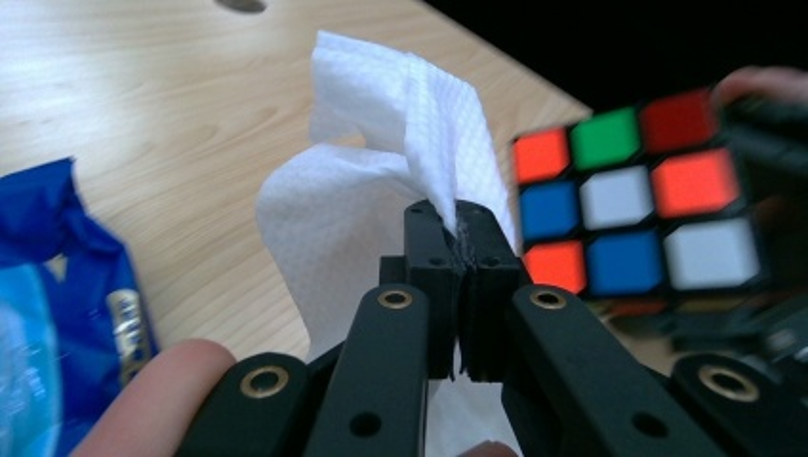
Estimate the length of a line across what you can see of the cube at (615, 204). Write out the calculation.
Actual size ≈ 2.0 cm
Edges: (611, 171), (619, 226)
Size in the image = √((619 - 611)² + (226 - 171)²) = 56 px
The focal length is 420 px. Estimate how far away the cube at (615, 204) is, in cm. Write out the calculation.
Depth = focal length × actual size / size in the image = 420 × 2.0 / 56 = 15.0 cm
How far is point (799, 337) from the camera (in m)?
0.135
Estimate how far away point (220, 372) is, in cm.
6.3
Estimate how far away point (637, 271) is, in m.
0.137
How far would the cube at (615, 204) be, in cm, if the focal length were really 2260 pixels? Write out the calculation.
Depth = focal length × actual size / size in the image = 2260 × 2.0 / 56 = 80.7 cm
